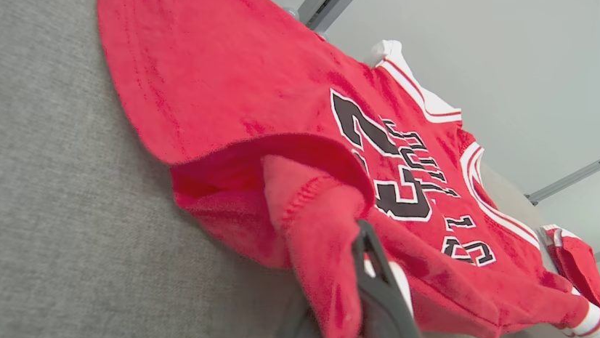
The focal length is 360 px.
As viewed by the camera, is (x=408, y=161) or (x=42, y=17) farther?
(x=408, y=161)

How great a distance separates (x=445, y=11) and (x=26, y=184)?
2.258 ft

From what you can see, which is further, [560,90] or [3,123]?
[560,90]

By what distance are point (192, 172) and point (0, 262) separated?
0.06 m

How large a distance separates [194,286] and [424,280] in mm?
92

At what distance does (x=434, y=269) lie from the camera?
5.66 inches

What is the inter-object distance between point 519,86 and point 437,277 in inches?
31.77

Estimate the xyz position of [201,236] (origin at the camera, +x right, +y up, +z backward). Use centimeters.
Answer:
(-3.8, -2.7, -14.8)

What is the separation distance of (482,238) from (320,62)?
0.629 ft

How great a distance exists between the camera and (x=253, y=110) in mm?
194

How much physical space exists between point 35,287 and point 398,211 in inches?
6.95

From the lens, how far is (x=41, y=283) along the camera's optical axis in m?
0.11

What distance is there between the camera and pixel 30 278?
0.11 meters

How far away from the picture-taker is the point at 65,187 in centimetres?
13.0

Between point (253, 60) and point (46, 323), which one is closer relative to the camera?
point (46, 323)

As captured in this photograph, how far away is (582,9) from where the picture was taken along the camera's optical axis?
0.62m

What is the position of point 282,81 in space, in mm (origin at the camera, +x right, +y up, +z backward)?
(-10, 56, -233)

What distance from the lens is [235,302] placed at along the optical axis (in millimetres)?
142

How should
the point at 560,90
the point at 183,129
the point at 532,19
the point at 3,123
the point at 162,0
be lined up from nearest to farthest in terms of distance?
1. the point at 3,123
2. the point at 183,129
3. the point at 162,0
4. the point at 532,19
5. the point at 560,90

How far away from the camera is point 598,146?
0.94 meters

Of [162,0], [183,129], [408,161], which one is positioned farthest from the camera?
[408,161]

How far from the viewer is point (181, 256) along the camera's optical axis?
0.457 feet

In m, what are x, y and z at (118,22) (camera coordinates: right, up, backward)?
(-0.084, 0.069, -0.182)
